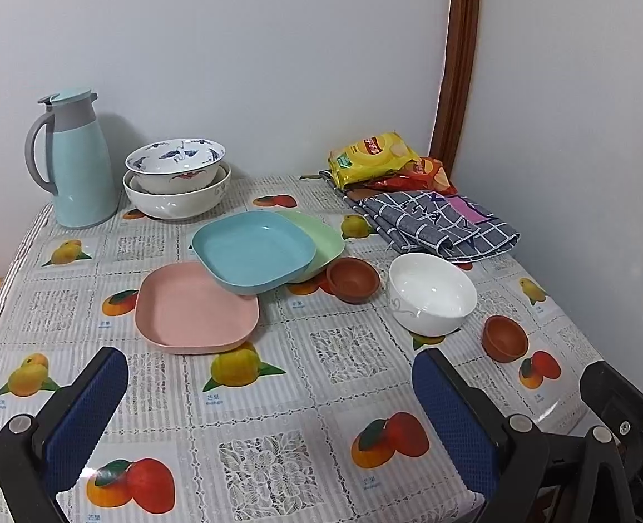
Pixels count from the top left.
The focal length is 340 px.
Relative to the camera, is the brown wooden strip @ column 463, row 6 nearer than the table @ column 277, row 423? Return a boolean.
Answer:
False
